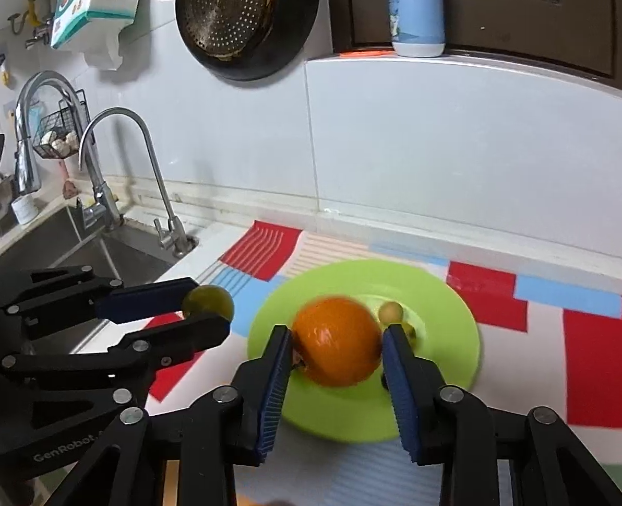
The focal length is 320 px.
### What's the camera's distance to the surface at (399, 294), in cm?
That's 34 cm.

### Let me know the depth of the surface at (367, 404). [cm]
Depth: 24 cm.

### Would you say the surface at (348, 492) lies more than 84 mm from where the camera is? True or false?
true

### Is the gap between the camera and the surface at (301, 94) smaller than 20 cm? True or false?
false

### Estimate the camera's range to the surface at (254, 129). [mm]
Somewhere near 422 mm.

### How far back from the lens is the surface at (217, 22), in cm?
The surface at (217, 22) sits about 30 cm away.

